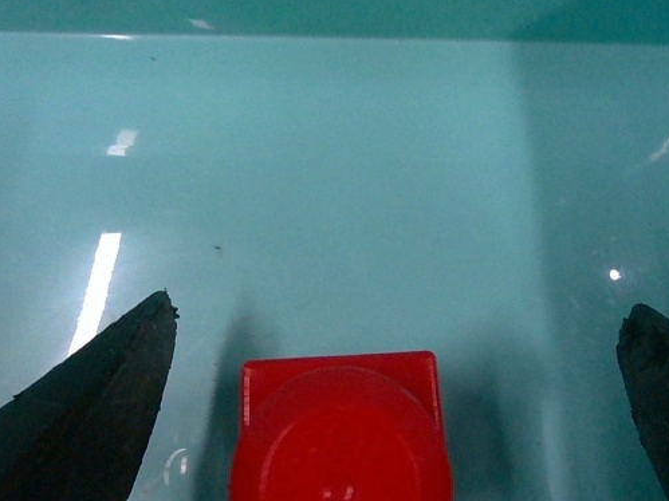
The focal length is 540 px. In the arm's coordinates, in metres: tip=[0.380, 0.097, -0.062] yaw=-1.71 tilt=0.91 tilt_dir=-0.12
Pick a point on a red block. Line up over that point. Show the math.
Red block: pixel (335, 427)
Going straight down, the gripper lands at: (388, 334)
Offset right in the picture ≈ -0.010 m
Offset up in the picture ≈ -0.019 m
Picture right, in the arm's axes = (cos(yaw), sin(yaw)) = (cos(-1.71), sin(-1.71)) = (-0.139, -0.990)
Picture up, in the arm's axes = (-sin(yaw), cos(yaw)) = (0.990, -0.139)
Move = offset right × picture right + offset up × picture up = -0.010 × (-0.139, -0.990) + (-0.019) × (0.990, -0.139) = (-0.017, 0.013) m
New position = tip + move = (0.380, 0.097) + (-0.017, 0.013) = (0.363, 0.110) m
Distance to move = √((-0.017)² + 0.013²) = 0.021 m
Lined up before moving (within 0.02 m)? 0.021 ≥ 0.02, so no
